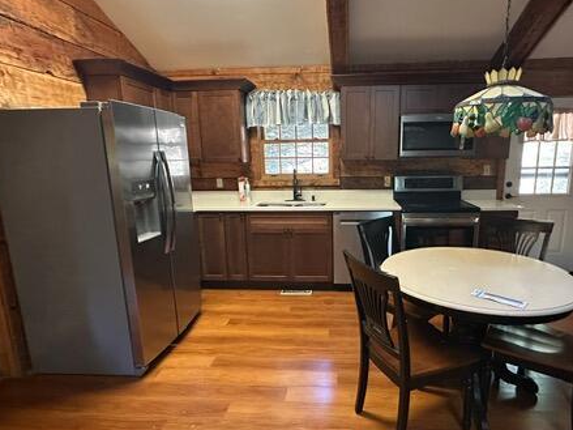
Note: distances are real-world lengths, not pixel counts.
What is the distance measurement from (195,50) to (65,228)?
7.53 ft

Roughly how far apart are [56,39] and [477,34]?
11.5 feet

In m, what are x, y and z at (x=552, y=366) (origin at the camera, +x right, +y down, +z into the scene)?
(1.24, 0.71, 1.48)

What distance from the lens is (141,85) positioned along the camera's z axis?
132 inches

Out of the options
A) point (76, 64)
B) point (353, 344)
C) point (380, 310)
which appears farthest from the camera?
point (76, 64)

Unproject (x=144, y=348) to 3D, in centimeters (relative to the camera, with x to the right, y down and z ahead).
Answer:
(-91, 87, 236)

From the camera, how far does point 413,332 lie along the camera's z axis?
1810 mm

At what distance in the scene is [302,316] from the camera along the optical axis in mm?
3037

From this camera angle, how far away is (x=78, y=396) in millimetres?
2242

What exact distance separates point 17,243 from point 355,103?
9.66ft

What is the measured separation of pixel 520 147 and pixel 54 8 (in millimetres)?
4370

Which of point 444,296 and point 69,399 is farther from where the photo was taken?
point 69,399

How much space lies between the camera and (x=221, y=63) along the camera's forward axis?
387 cm

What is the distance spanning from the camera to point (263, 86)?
12.9ft

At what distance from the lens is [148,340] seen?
7.86 ft

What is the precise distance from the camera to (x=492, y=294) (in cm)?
154

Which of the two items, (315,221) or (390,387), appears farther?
(315,221)

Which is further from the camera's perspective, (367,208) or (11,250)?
(367,208)

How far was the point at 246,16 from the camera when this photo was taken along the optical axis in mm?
3220

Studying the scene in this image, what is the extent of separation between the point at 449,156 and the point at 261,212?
1.96 meters

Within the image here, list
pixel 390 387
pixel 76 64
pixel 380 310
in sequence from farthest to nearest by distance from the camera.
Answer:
pixel 76 64
pixel 390 387
pixel 380 310

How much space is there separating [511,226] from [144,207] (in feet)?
8.38

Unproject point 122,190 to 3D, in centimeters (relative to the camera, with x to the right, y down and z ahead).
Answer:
(-94, -14, 215)
